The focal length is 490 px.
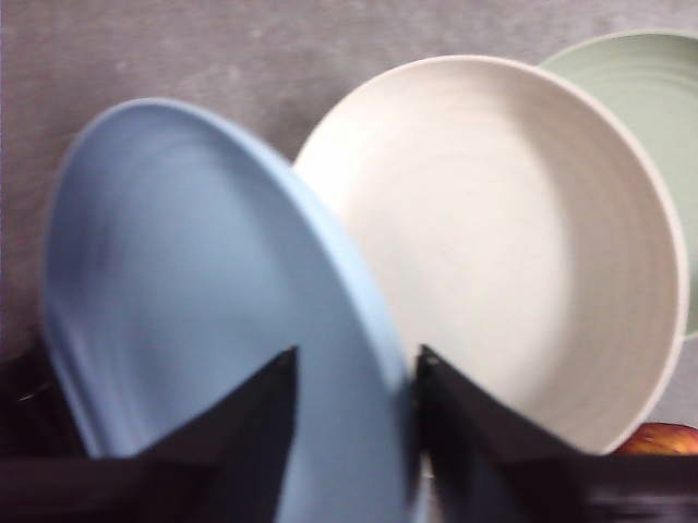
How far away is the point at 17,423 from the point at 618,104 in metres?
0.386

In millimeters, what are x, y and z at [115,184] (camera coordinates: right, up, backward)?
(-96, 31, -198)

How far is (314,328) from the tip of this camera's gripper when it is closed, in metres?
0.032

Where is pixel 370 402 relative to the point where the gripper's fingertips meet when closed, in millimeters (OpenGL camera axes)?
(4, -13, -8)

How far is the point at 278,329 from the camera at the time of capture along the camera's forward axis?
17.7 centimetres

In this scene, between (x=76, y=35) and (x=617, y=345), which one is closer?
(x=617, y=345)

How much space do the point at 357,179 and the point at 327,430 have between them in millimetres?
148

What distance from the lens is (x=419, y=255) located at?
10.31 inches

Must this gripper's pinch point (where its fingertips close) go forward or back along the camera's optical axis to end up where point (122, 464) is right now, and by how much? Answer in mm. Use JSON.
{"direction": "back", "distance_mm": 76}

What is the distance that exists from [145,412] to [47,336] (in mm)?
62

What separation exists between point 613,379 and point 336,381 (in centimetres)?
12.4

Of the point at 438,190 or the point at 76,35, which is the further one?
the point at 76,35

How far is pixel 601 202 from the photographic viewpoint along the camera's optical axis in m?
0.201

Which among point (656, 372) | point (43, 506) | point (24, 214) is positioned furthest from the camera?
point (24, 214)

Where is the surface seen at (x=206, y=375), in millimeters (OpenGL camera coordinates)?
(-61, -46, -202)

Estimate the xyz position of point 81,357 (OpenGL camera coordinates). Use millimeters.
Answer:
(-125, -44, -226)

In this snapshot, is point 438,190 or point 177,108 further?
point 438,190

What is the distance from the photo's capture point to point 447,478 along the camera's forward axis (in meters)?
0.103

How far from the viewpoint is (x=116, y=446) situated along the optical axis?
0.219 metres

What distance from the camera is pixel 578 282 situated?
21.8 centimetres

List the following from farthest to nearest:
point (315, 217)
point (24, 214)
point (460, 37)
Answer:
1. point (460, 37)
2. point (24, 214)
3. point (315, 217)

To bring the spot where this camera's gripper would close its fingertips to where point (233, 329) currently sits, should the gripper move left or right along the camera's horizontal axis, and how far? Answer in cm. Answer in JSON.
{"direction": "left", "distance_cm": 4.8}

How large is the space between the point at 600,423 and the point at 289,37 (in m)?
0.350

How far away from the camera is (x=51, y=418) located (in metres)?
0.229

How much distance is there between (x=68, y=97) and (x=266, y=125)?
0.411ft

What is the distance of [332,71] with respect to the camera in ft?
1.323

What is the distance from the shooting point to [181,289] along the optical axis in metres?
0.201
